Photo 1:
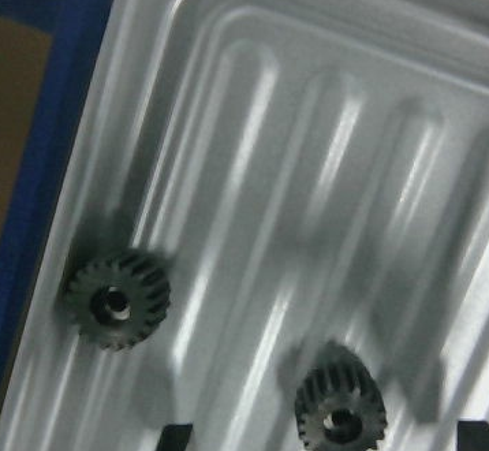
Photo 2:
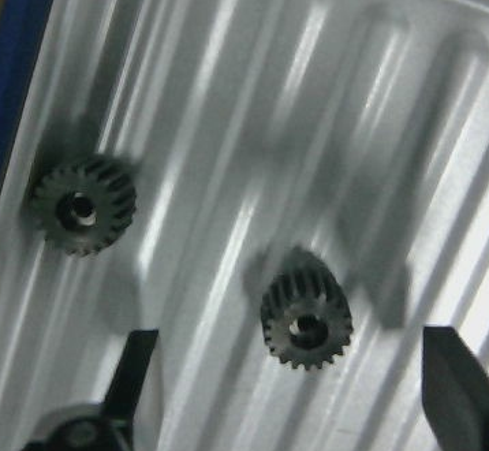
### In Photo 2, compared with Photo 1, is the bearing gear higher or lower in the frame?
higher

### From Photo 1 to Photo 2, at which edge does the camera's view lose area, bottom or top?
top

